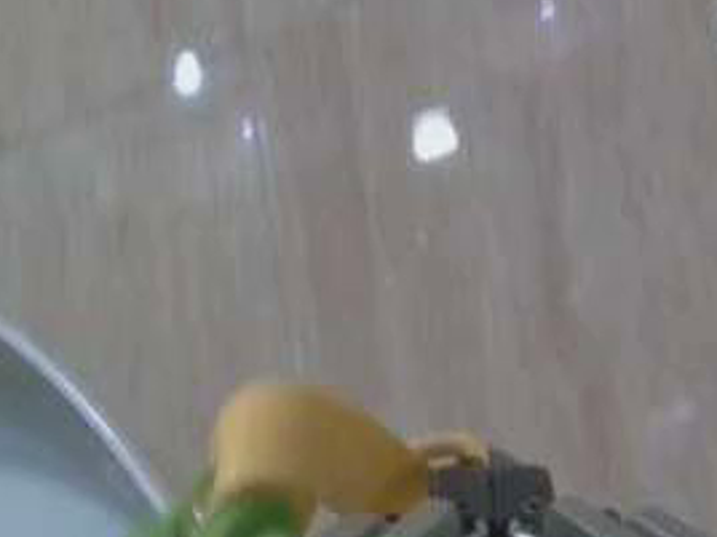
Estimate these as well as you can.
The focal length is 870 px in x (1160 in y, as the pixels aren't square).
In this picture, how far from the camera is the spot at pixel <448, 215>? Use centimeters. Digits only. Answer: 56.5
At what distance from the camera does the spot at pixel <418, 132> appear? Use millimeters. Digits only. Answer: 581
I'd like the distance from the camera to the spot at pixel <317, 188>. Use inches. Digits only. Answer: 23.6
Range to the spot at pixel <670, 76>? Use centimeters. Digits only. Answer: 52.8
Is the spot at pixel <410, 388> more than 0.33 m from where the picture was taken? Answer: Yes.
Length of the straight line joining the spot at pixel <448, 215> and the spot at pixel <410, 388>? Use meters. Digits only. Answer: 0.089
